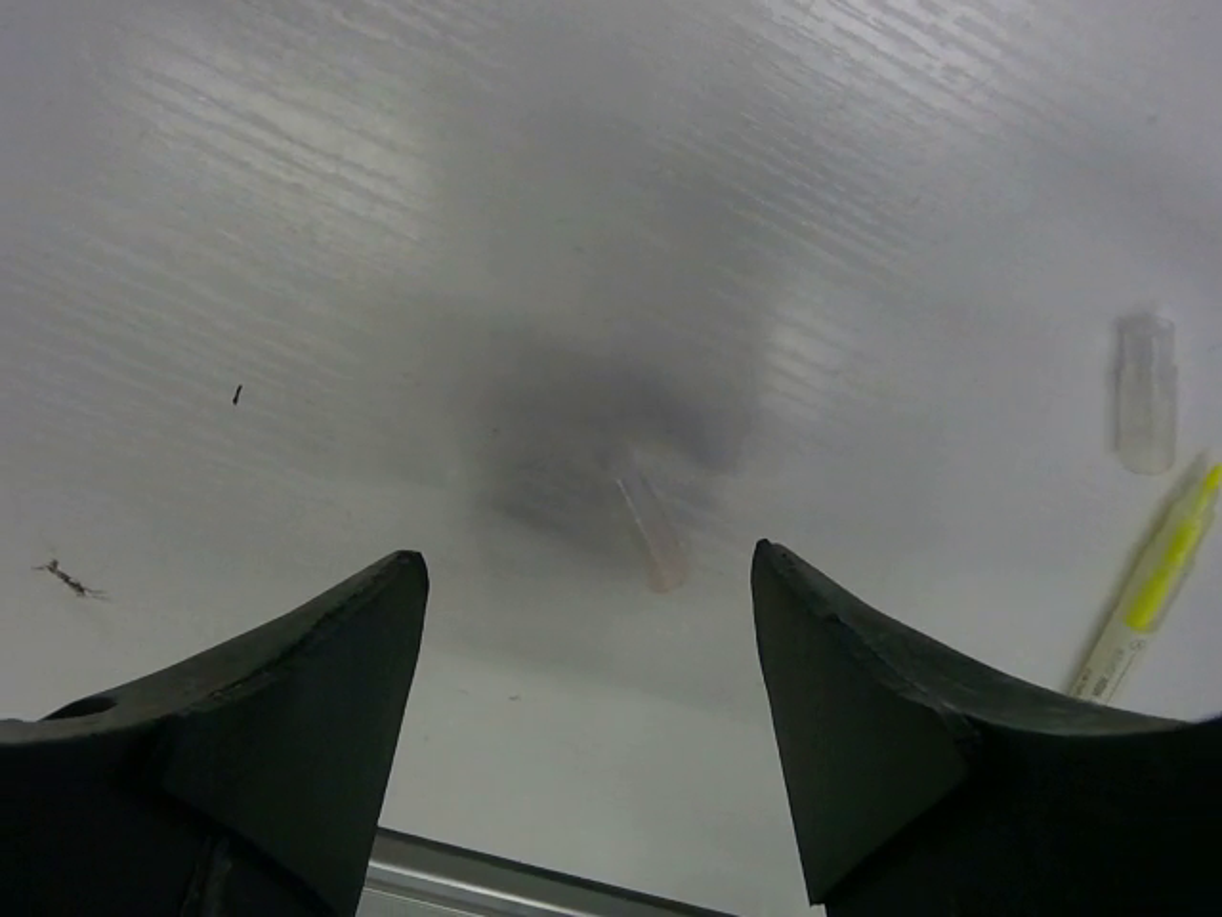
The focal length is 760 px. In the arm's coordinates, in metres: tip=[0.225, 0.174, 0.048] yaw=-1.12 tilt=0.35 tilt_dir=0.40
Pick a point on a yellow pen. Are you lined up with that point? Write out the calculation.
Yellow pen: pixel (1165, 564)
Where the gripper would land: (589, 490)
Offset right in the image ≈ 0.143 m
Offset up in the image ≈ -0.027 m
Image right, in the arm's axes = (cos(yaw), sin(yaw)) = (cos(-1.12), sin(-1.12)) = (0.436, -0.900)
Image up, in the arm's axes = (-sin(yaw), cos(yaw)) = (0.900, 0.436)
Move = offset right × image right + offset up × image up = 0.143 × (0.436, -0.900) + (-0.027) × (0.900, 0.436) = (0.038, -0.140) m
Goal = tip + move = (0.225, 0.174) + (0.038, -0.140) = (0.263, 0.034) m
Distance to move = √(0.038² + (-0.140)²) = 0.145 m
Lined up (within 0.02 m)? 0.145 ≥ 0.02, so no
